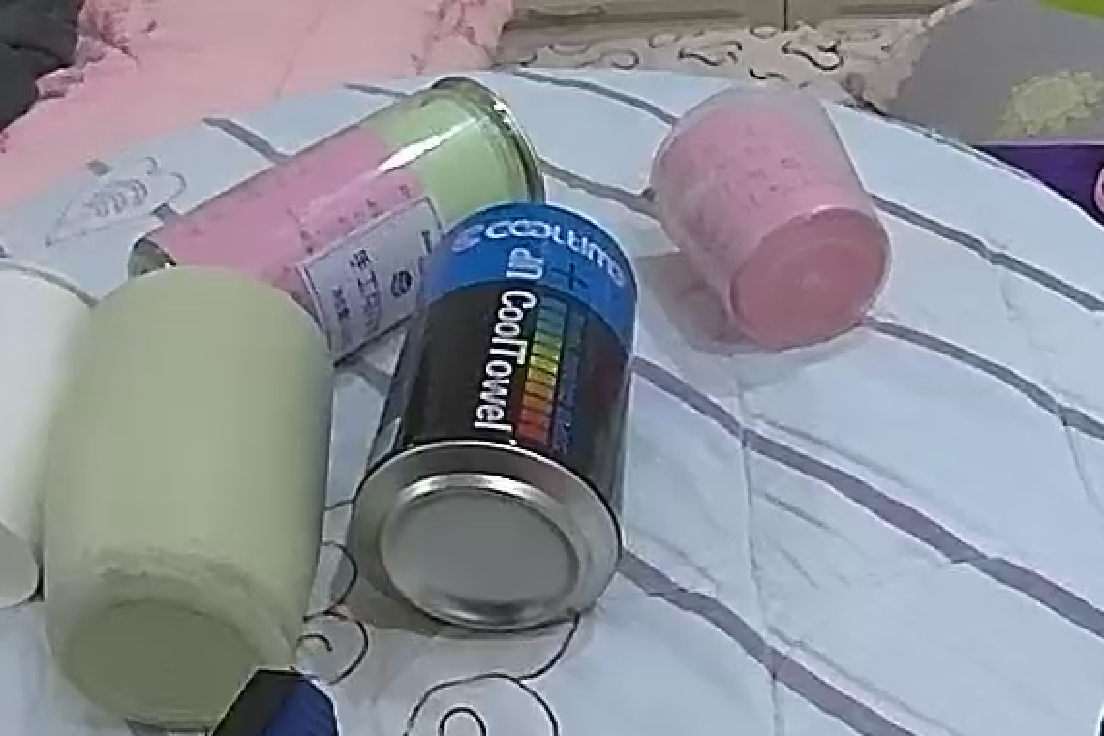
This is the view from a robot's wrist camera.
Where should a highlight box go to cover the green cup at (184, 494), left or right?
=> left
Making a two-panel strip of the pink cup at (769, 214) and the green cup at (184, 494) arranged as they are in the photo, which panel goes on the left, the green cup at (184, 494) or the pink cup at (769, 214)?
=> the green cup
